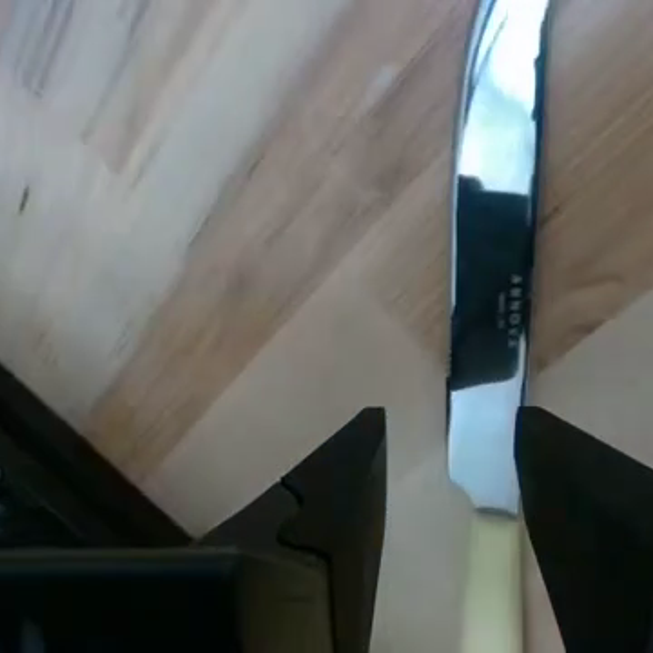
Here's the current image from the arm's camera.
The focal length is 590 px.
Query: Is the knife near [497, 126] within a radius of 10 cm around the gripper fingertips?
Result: Yes
